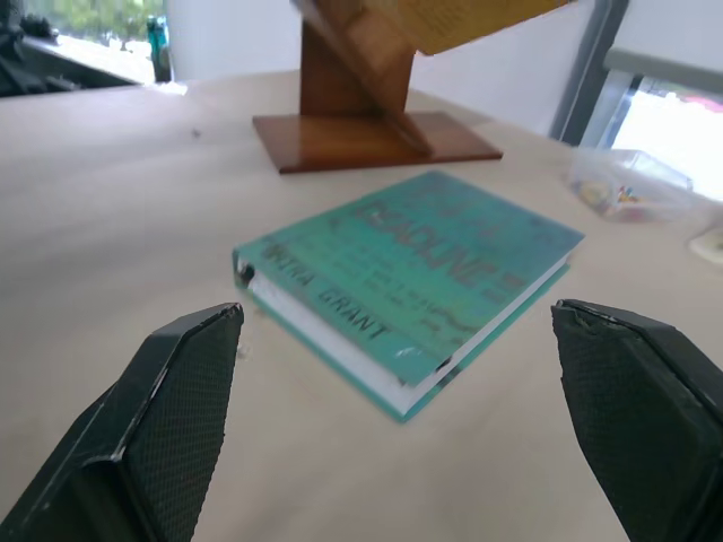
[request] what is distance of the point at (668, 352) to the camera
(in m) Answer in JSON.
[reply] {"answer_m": 0.068}
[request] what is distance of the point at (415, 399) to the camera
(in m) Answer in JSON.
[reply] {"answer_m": 0.239}
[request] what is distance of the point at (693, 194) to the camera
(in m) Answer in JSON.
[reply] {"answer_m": 0.527}
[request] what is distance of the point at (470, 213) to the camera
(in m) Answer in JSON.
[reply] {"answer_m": 0.380}
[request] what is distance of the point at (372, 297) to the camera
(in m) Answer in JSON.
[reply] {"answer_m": 0.279}
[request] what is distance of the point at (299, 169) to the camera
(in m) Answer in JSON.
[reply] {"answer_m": 0.476}
